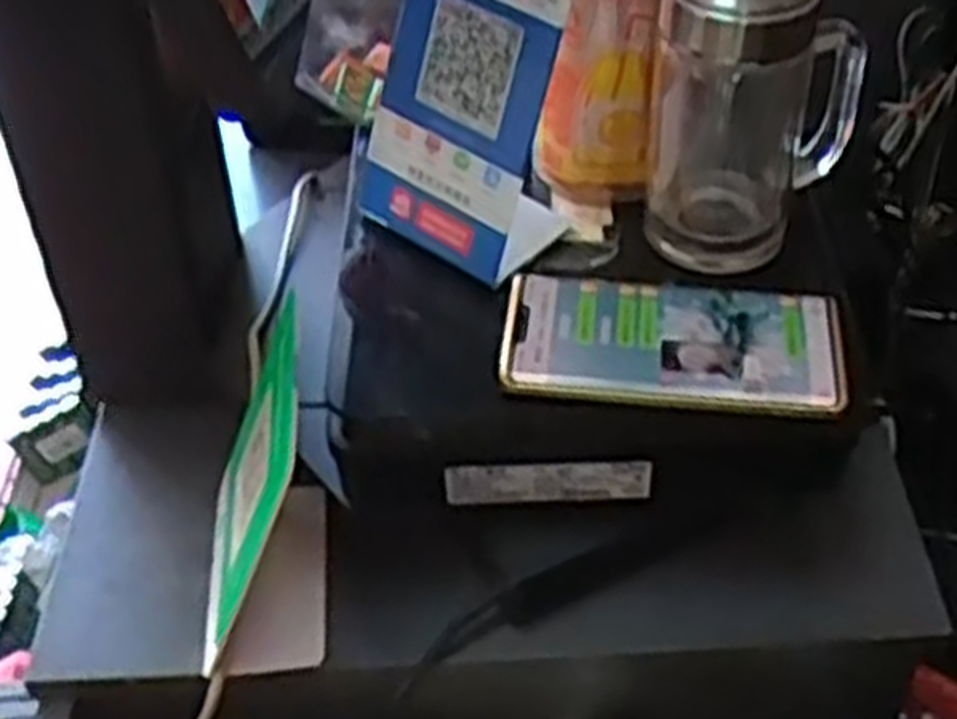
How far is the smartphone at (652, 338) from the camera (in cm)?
64.3
